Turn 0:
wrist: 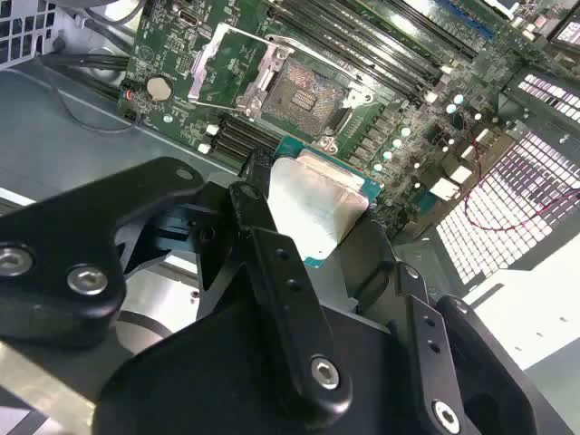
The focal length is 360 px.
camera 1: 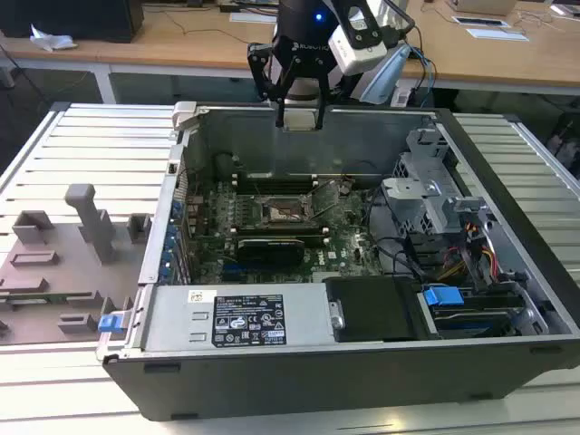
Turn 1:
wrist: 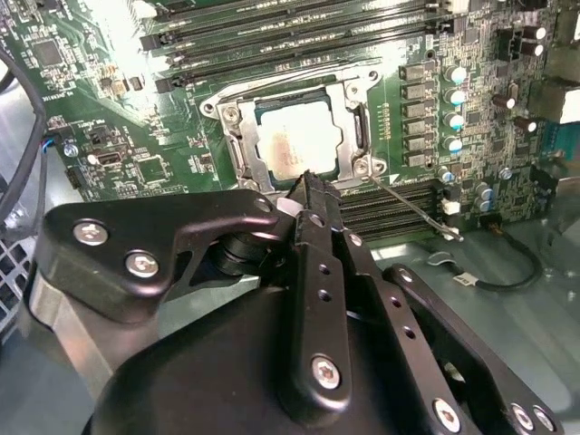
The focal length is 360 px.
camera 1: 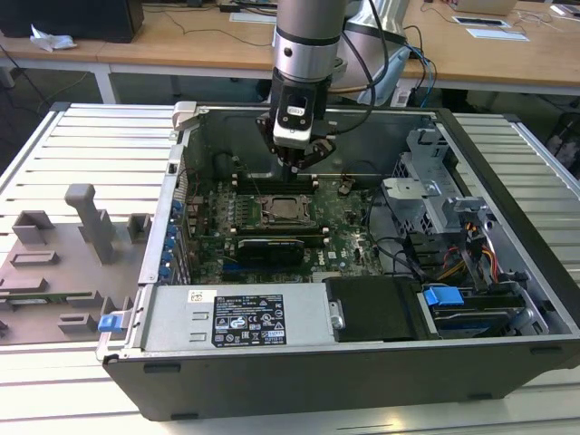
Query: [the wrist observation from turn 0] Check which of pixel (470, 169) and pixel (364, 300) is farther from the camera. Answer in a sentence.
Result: Pixel (470, 169) is the farther one.
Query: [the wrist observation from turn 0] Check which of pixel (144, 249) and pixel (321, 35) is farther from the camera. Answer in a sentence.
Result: That would be pixel (321, 35).
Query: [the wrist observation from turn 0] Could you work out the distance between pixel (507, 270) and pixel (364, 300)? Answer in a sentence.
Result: The distance is about 16.4 cm.
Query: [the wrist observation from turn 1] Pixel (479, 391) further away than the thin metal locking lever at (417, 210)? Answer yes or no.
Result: no
